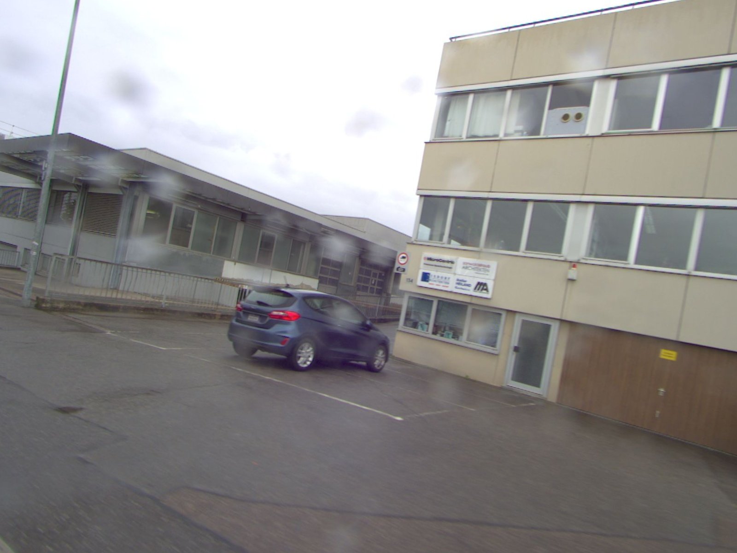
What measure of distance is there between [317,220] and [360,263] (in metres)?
5.90

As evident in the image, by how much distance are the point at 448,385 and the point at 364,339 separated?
2.67m

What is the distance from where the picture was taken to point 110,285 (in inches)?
766

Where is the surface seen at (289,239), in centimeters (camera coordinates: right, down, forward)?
(-478, -210, 2736)

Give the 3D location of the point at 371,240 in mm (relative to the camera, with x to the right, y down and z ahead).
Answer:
(236, -2535, 33877)

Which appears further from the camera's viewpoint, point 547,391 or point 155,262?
point 155,262

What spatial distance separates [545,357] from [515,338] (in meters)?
0.93

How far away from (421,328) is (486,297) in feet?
8.06

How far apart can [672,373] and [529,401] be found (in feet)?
10.6

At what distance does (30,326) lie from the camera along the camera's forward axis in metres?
8.42

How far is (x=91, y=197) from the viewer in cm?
2239

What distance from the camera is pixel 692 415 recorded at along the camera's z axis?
10.3 meters

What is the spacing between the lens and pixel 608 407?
11210 mm

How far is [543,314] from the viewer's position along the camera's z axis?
1226 cm

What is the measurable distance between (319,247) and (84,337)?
70.7 feet

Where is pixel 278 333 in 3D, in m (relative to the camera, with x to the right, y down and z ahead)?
(-1.54, 0.94, 7.75)

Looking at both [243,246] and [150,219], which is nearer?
[150,219]

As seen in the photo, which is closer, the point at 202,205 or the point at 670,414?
the point at 670,414

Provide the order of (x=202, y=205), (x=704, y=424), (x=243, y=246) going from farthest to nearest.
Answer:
(x=243, y=246) > (x=202, y=205) > (x=704, y=424)

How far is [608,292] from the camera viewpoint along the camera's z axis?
37.6ft

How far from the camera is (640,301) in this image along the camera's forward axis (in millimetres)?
11041

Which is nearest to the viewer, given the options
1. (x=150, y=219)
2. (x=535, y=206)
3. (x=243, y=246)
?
(x=535, y=206)

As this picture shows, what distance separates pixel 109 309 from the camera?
40.6ft
